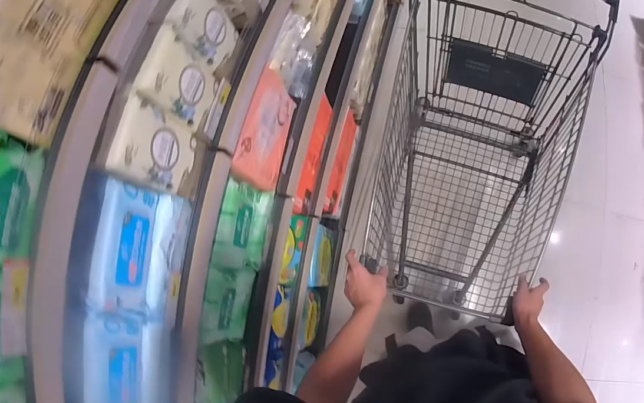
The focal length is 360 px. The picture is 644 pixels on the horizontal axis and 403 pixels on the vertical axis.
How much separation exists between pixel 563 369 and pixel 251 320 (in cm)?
68.8

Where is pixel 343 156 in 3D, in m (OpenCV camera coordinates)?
(0.078, -0.162, 1.323)

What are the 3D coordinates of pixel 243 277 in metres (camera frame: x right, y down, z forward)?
(-0.186, 0.172, 0.823)

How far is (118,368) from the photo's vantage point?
16.27 inches

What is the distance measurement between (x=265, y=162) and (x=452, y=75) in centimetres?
56.5

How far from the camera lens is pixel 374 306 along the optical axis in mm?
635

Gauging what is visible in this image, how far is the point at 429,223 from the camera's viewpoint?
1.00 metres

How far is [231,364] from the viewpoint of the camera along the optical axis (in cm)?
78.1

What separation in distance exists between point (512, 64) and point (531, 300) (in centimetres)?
60.9

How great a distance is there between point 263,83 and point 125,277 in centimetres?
49.6

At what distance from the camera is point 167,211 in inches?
20.26

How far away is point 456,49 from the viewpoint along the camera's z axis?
0.85 meters

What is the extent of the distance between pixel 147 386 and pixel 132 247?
0.696 feet

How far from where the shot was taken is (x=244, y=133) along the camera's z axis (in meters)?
0.74

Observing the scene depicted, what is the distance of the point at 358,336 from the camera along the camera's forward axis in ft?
1.85

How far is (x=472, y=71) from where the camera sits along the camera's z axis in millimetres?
890

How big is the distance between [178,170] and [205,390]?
486 millimetres

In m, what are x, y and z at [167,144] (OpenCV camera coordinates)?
(-0.223, -0.084, 0.483)
